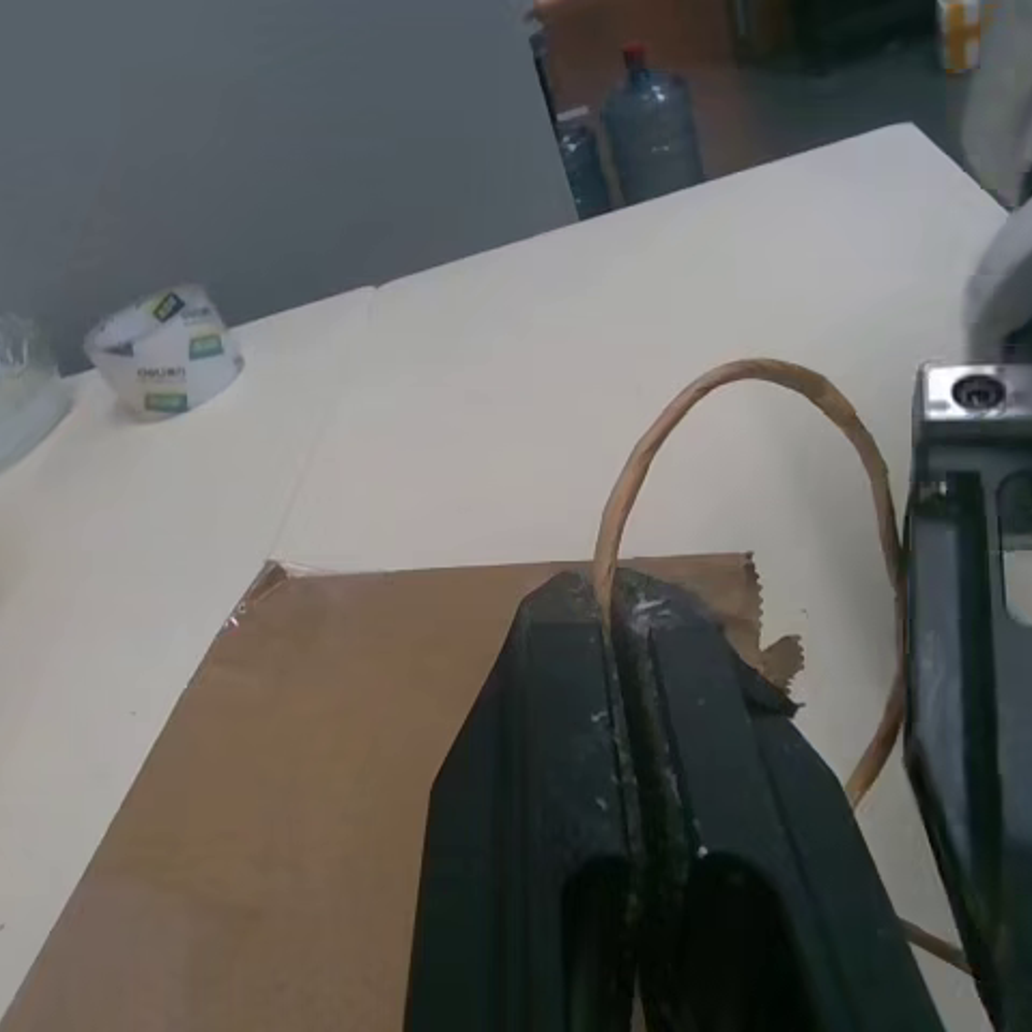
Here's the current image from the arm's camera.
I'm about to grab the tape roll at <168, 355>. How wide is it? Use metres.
Best guess: 0.09 m.
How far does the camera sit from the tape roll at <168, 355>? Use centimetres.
Approximately 55 cm.
